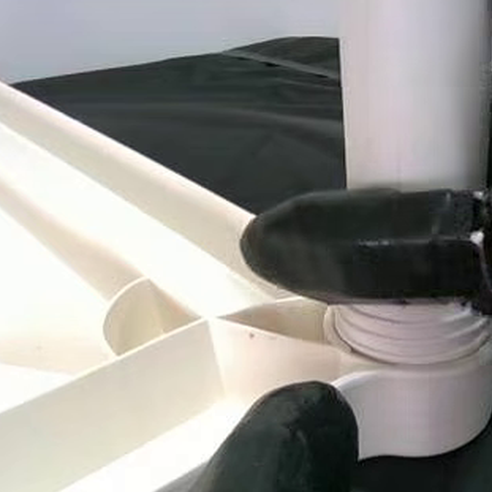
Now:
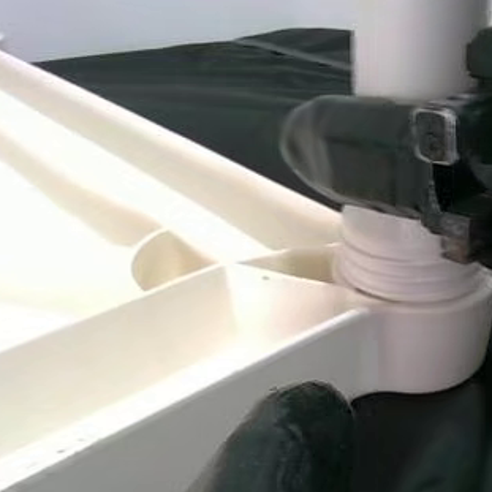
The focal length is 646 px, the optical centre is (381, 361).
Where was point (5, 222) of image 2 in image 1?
out of view
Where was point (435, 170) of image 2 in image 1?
moved
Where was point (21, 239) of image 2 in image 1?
out of view
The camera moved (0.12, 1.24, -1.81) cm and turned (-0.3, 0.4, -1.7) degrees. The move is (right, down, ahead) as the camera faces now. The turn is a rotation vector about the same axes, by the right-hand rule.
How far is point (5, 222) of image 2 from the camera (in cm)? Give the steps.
In image 1: out of view, so can't triangulate
Depth by eye ≈ 25.9 cm
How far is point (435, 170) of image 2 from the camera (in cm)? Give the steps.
In image 1: it moved, so can't triangulate
Depth by eye ≈ 12.5 cm
